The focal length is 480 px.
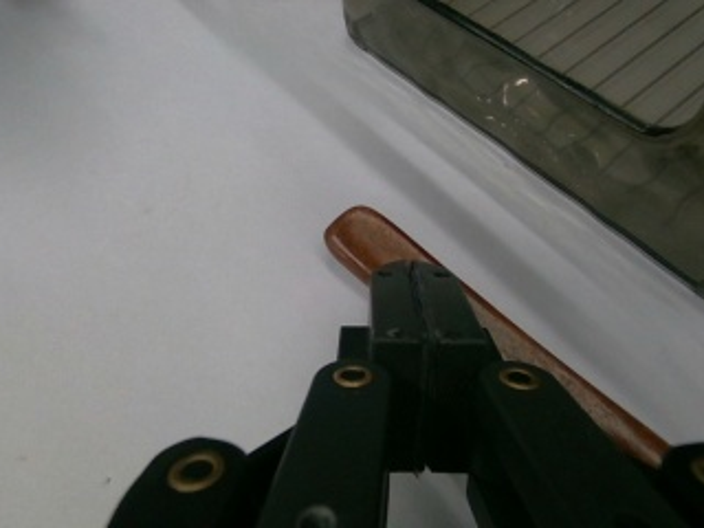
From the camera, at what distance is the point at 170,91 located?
16.6cm

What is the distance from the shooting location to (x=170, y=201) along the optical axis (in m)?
0.14

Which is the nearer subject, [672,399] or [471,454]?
[471,454]

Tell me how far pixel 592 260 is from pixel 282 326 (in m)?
0.08

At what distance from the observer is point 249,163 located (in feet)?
0.47

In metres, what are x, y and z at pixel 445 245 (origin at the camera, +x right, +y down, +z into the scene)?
(0.024, -0.005, 0.123)

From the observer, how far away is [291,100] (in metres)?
0.16

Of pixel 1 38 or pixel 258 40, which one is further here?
pixel 1 38

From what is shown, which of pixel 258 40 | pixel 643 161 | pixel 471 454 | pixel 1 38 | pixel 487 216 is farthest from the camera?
pixel 1 38

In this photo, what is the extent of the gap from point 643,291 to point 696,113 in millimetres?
43

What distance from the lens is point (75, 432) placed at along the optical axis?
0.11m

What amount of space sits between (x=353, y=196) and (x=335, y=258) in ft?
0.07

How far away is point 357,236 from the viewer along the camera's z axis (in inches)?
4.31

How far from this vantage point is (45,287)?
13.3cm

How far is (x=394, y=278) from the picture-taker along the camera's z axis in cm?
9.1

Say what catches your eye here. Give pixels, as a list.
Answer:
- slim brown wooden-handled utensil [542, 357]

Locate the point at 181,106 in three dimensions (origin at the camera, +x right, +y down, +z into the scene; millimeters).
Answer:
(-57, -53, 161)

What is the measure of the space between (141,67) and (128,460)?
0.449 feet
